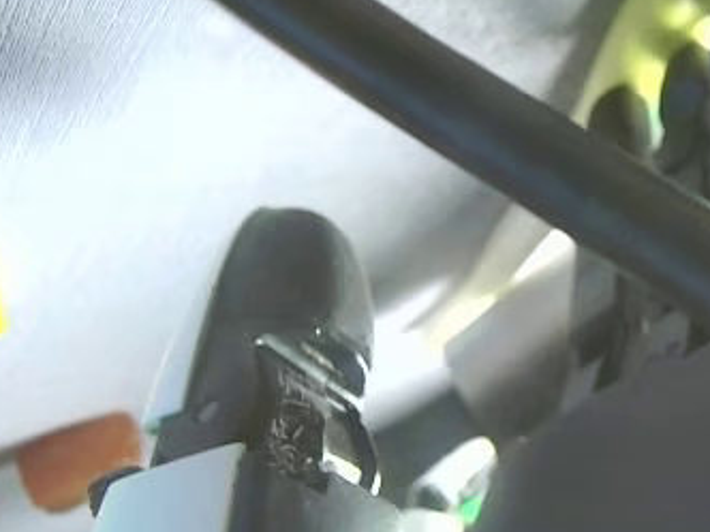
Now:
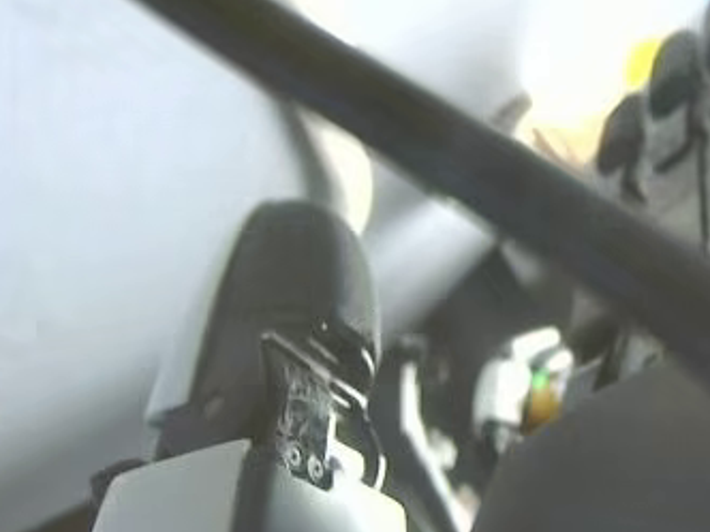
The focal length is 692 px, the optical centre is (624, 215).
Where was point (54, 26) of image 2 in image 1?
[397, 189]
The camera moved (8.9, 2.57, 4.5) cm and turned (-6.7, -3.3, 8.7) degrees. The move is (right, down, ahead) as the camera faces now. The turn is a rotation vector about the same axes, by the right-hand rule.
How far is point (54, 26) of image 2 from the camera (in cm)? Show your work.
Match in image 1: (397, 189)
Lens distortion: small
With the camera's turn undone = (397, 189) rotated by (6.7, 3.3, -8.7) degrees = (431, 140)
Parallax in x = 431 - 54 = 377 px
Pixels from centre = 431 - 624 = -193 px
Depth = (focal length × move right - pixels from centre × move ahead) / parallax = (692 × 8.9 - (-193) × 4.5) / 377 = (6158.8 - (-868.5)) / 377 = 7027.3 / 377 = 18.6 cm
